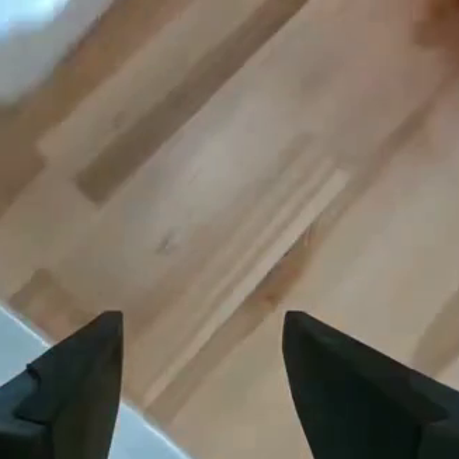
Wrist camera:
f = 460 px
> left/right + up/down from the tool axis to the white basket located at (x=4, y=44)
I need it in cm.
Left 9.2 centimetres, up 7.7 centimetres
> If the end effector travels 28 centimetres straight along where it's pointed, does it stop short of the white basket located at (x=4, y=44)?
No
